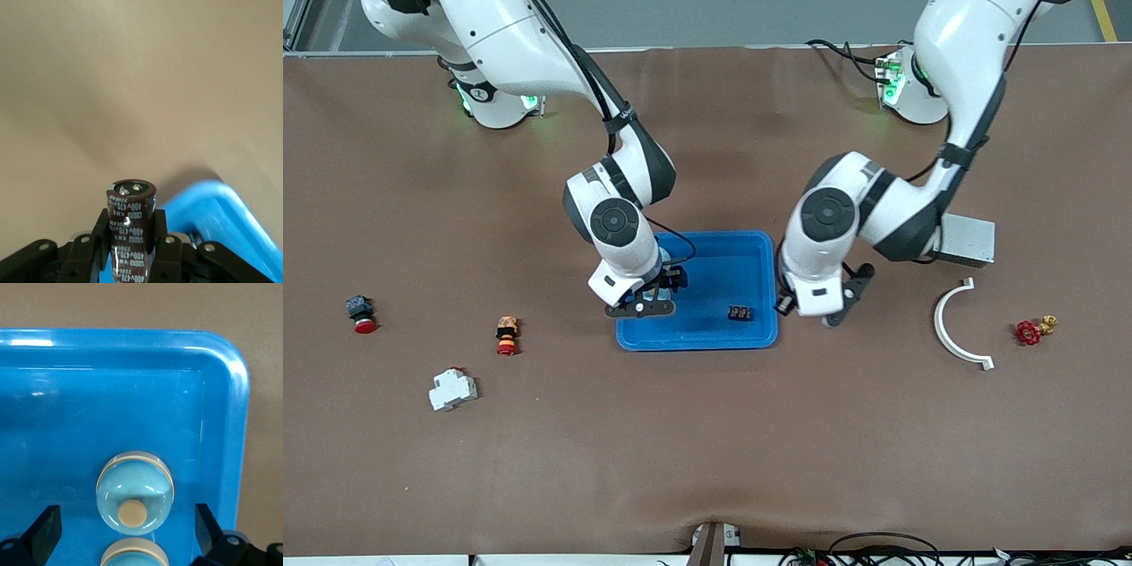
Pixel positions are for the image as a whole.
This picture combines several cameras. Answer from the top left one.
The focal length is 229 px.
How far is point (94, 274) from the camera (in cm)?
9.7
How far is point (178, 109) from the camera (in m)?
0.264
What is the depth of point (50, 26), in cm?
25.9
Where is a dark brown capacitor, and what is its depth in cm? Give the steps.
Pixel: (129, 236)
Edges: (110, 231), (153, 231)
Size in pixels = 153 - 110 = 43 px
Real size ≈ 2.5 cm
Distance from the camera = focal length × real size / size in pixels = 229 × 2.5 / 43 = 13.3 cm
